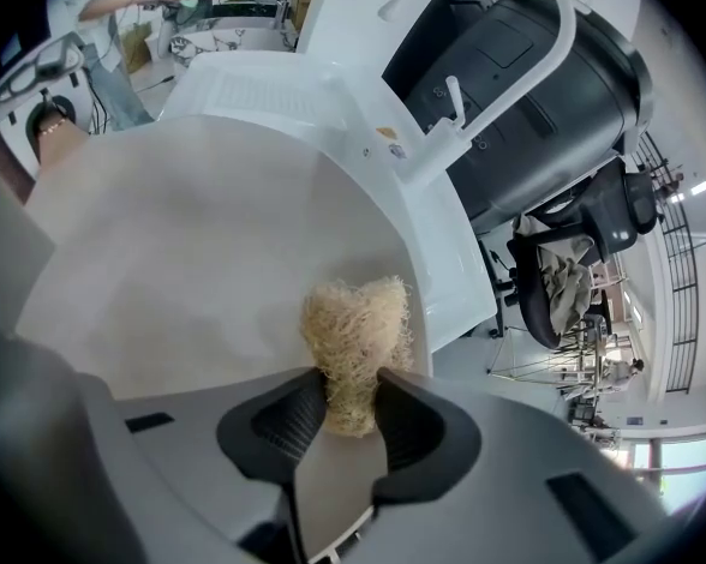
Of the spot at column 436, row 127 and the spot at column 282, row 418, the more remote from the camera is the spot at column 436, row 127.
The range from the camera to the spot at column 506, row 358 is 41.1 inches.
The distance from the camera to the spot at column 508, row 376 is 40.7 inches.
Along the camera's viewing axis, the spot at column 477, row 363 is 37.0 inches out.
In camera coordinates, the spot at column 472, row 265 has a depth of 10.2 inches.
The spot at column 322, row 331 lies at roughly 3.9 inches from the camera.
